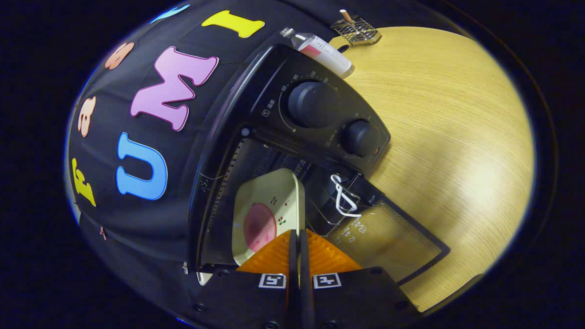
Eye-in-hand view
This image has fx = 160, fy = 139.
<question>Give me the range from the camera to the opened toaster oven at pixel 318,111. Report lengths in cm.</question>
<answer>10 centimeters</answer>
<question>Check which of the spot at pixel 370,192 and the spot at pixel 326,251 is farther from the camera.</question>
<answer>the spot at pixel 370,192</answer>
<question>Pick the farther one: the spot at pixel 213,163 or the spot at pixel 364,170.</question>
<answer>the spot at pixel 364,170</answer>
<question>At what distance from the camera does the spot at pixel 362,172 appear, in cm?</question>
<answer>18 centimeters</answer>
<question>Distance between the opened toaster oven at pixel 318,111 and the spot at pixel 213,163 please
Report lengths in cm.</question>
<answer>8 centimeters</answer>
<question>How far is the spot at pixel 326,251 from the spot at pixel 370,192, in cm?</question>
<answer>9 centimeters</answer>
<question>How much is the distance from the spot at pixel 369,189 to the spot at pixel 364,170, in cm?</question>
<answer>3 centimeters</answer>
<question>How far into the scene is the spot at pixel 369,189, counting from the camera, in cm?</question>
<answer>16 centimeters</answer>
